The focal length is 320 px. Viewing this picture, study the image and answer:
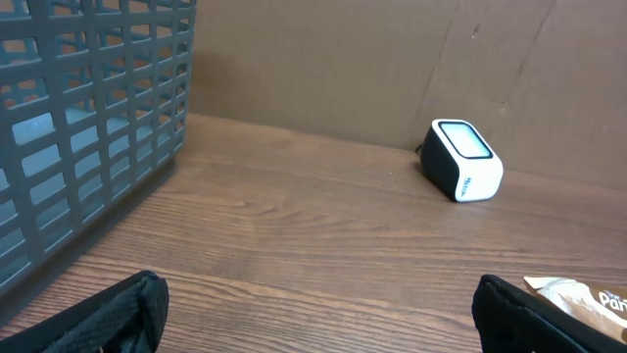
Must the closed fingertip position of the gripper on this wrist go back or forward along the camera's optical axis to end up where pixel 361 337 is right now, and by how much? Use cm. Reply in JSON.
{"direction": "forward", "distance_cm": 17.3}

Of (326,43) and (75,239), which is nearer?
(75,239)

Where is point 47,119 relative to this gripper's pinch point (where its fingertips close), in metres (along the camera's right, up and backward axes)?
(-0.176, 0.072, -0.114)

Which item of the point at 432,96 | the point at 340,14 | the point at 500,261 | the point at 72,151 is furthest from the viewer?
the point at 432,96

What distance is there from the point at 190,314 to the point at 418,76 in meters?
0.509

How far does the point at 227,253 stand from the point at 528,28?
570mm

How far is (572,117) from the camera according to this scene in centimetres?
57.2

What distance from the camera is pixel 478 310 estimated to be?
0.309 feet

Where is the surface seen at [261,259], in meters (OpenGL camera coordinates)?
(-0.054, -0.084, -0.326)

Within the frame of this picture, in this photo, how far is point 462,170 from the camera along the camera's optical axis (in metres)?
0.460

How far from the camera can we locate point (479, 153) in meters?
0.489

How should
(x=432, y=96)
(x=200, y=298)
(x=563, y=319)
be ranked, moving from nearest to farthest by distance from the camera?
1. (x=563, y=319)
2. (x=200, y=298)
3. (x=432, y=96)

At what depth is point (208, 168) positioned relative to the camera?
457 mm

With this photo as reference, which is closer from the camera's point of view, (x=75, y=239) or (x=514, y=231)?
(x=75, y=239)

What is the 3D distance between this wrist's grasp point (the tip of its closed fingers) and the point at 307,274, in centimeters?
23.2

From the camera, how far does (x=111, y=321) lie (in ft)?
0.241

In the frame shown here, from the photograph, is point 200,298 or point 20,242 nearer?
point 20,242

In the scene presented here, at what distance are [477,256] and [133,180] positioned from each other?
0.398 m

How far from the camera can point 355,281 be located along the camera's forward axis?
32.0 cm

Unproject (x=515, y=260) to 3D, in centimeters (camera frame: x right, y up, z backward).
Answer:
(24.9, -10.2, -38.9)

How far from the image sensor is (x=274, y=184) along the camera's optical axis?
0.447 meters

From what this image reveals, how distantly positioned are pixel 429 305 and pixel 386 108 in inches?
15.14

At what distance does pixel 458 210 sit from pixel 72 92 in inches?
18.39

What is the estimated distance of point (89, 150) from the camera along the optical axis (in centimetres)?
24.4

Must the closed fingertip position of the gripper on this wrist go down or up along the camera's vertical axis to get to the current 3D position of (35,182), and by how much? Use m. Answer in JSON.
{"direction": "up", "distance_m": 0.030}

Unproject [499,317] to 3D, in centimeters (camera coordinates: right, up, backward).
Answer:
(4.9, -3.7, -8.3)

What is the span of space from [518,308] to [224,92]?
0.610m
